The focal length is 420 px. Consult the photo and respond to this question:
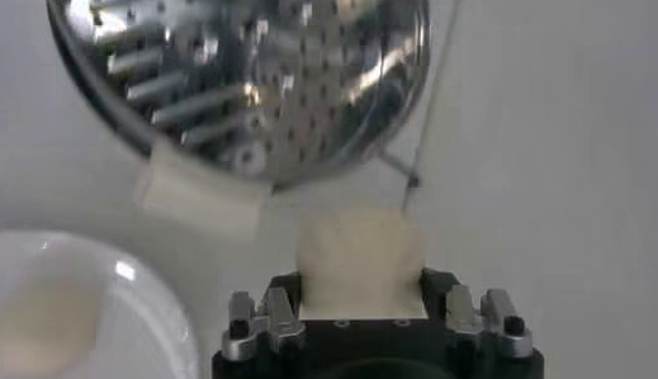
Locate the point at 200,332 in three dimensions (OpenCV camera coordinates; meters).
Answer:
(-0.142, 0.159, 0.471)

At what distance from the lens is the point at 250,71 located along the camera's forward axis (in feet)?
1.205

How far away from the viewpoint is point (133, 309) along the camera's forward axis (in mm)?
433

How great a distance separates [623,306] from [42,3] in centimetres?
99.8

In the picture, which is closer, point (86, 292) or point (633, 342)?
point (86, 292)

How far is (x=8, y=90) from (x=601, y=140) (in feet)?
2.970

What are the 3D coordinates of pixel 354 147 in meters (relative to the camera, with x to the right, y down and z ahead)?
(0.022, -0.036, 0.361)

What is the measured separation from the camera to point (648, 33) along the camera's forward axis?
0.863 metres

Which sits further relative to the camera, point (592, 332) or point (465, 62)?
point (592, 332)

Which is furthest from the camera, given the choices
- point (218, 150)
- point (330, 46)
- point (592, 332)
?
point (592, 332)

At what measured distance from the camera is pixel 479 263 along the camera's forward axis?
0.637 meters

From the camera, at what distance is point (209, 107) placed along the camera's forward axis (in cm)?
35.0

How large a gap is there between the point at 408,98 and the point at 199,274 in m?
0.300

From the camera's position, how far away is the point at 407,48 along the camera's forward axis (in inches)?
15.20

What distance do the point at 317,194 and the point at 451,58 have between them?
314 mm

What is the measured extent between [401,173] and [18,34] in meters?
0.475

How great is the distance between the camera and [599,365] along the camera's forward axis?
28.47 inches

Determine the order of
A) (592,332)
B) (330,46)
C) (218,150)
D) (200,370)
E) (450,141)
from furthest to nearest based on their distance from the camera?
(592,332)
(450,141)
(200,370)
(330,46)
(218,150)

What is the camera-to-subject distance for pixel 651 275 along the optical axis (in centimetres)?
80.2

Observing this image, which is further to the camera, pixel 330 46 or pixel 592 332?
pixel 592 332

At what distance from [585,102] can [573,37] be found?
0.406ft

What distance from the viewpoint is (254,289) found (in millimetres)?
501

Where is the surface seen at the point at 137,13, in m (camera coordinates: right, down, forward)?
(-0.150, -0.138, 0.329)
